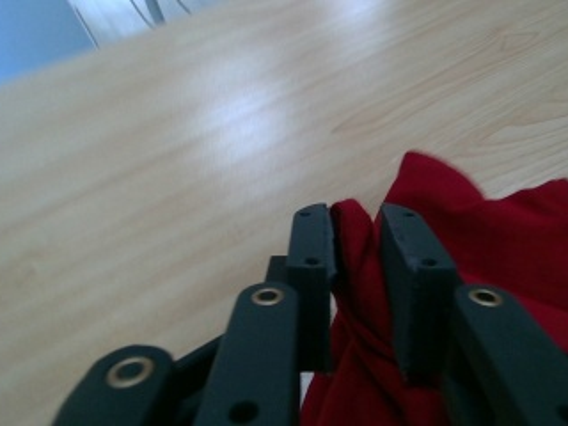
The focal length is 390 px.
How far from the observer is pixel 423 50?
23.1cm

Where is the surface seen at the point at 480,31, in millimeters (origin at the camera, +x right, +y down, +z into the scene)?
(127, -118, 236)

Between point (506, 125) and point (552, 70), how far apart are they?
0.193ft

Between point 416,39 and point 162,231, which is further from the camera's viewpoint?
point 416,39

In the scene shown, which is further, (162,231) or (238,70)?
(238,70)

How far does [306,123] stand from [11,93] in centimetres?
20.0

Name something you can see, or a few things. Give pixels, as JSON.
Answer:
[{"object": "cloth", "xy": [549, 240]}]

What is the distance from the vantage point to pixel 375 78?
21.9cm

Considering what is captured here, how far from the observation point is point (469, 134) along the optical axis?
17.8 centimetres

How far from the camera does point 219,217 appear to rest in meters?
0.170

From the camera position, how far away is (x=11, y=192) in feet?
0.661

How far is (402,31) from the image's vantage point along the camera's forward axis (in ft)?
0.816

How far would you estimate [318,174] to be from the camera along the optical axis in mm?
177

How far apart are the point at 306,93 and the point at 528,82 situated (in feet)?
0.399

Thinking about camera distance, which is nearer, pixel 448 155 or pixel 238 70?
pixel 448 155

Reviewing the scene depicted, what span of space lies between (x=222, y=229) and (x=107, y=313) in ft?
0.172

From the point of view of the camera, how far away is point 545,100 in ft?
0.606

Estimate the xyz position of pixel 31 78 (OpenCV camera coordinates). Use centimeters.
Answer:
(-16.9, -9.0, 27.5)
